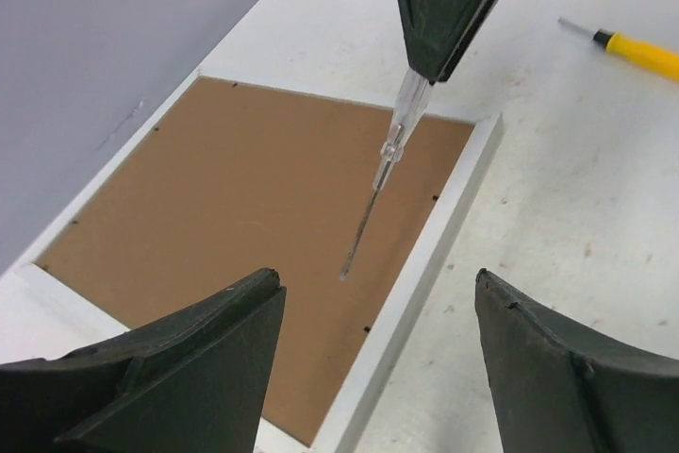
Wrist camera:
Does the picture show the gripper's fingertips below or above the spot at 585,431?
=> The gripper's fingertips appear above the spot at 585,431 in the picture.
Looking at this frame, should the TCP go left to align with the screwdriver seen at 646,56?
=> No.
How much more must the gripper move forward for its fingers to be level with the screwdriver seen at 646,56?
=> Around 29.7 centimetres forward.
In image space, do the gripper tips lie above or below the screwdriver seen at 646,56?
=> In the camera image, the gripper tips are below the screwdriver seen at 646,56.
